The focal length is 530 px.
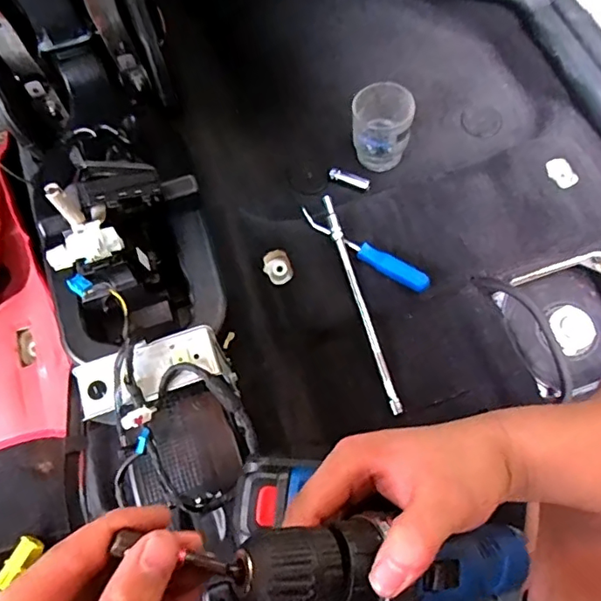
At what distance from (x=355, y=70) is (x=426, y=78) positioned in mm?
129

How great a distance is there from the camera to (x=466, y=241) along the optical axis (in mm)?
720

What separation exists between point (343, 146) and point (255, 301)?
343 mm

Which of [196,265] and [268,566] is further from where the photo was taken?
[196,265]

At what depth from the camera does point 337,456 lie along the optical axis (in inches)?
12.41

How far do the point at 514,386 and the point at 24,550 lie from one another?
62.4cm

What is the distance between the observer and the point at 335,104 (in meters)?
0.925

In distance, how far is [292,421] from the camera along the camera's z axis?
620mm

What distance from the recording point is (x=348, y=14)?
0.981 meters

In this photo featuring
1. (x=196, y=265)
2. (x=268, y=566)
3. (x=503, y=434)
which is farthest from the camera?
(x=196, y=265)

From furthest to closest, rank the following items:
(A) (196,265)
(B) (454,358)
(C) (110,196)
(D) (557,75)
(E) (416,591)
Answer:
(D) (557,75), (B) (454,358), (A) (196,265), (C) (110,196), (E) (416,591)

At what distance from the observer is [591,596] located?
37.8 centimetres

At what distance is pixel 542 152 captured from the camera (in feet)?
2.416

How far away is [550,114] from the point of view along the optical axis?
0.819m

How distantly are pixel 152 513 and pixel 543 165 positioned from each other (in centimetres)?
69.7

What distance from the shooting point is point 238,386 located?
0.615m

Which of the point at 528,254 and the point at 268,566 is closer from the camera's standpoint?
the point at 268,566

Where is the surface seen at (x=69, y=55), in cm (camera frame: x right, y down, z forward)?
(-30.0, -31.8, 68.2)

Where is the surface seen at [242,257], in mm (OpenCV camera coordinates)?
(-77, -57, 694)

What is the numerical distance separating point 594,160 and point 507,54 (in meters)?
0.271

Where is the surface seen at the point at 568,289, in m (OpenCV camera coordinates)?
(0.390, -0.016, 0.766)

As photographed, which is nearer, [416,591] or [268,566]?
[268,566]

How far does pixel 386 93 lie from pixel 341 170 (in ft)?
0.425
